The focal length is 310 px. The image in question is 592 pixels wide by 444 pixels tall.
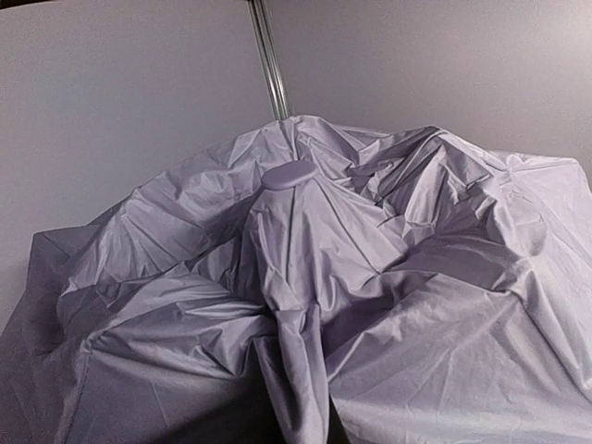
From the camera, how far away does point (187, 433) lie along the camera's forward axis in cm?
8.4

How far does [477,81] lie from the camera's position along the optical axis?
0.496 m

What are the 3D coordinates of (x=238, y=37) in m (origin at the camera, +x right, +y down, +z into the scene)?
(-0.153, -0.458, 0.644)

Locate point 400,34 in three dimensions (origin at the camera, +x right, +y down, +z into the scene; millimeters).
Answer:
(202, -397, 535)

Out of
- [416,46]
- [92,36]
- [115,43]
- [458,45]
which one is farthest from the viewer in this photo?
[416,46]

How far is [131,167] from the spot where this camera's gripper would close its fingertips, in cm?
52.9

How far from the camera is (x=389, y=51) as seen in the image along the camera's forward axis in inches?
22.20

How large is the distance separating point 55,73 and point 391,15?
63.6 cm

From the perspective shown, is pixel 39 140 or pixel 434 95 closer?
pixel 39 140

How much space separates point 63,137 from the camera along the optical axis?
388 mm

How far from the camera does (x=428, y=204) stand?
0.180 m

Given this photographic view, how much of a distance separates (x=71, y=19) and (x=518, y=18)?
79.4cm

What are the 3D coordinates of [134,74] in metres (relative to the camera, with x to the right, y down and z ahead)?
(-0.306, -0.282, 0.469)

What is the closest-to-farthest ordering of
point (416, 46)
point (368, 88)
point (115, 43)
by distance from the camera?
point (115, 43)
point (416, 46)
point (368, 88)

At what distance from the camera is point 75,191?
16.38 inches

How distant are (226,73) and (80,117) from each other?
0.344 meters

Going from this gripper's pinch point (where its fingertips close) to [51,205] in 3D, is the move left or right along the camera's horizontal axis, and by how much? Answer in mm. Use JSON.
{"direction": "left", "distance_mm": 397}

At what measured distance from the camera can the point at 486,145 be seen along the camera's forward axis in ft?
1.782

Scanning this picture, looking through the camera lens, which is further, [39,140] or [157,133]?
[157,133]

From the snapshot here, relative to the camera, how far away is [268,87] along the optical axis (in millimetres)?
743

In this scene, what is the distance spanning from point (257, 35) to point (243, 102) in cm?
19.4

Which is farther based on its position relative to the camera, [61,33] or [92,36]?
[92,36]

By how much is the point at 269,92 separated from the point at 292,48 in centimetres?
13.1

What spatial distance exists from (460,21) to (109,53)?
652 mm

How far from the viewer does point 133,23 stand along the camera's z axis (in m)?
0.440

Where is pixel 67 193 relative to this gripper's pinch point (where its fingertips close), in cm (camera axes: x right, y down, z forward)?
(-37.9, -10.9, 31.3)
